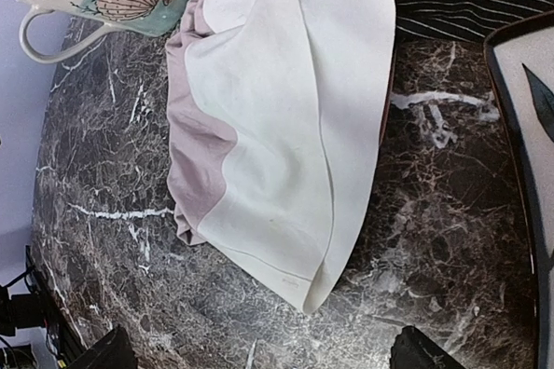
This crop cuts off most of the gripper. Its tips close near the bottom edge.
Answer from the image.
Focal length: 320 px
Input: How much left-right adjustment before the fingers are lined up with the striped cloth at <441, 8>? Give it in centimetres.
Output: 7.7 cm right
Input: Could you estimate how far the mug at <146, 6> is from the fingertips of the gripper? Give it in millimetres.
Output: ~264 mm
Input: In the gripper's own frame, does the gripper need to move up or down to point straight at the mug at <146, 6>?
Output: up
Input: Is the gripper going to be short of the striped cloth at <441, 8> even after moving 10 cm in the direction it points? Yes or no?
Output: no
